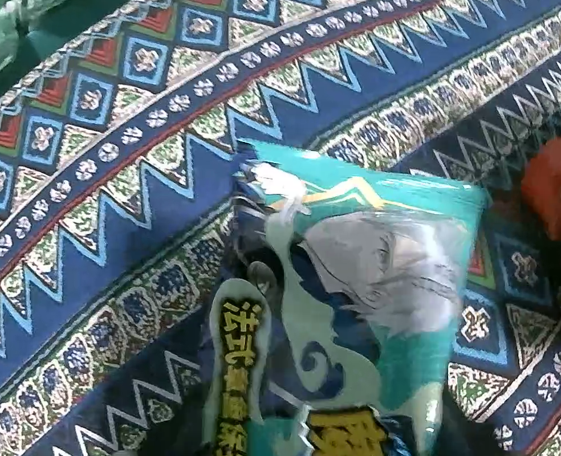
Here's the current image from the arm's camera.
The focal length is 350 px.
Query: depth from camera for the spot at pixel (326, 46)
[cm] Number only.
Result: 16.0
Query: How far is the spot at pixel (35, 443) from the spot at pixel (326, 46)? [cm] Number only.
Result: 22.1
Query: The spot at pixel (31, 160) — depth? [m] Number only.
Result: 0.144
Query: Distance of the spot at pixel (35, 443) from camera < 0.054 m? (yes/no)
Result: No.
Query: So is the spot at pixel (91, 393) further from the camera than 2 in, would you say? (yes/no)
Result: Yes.
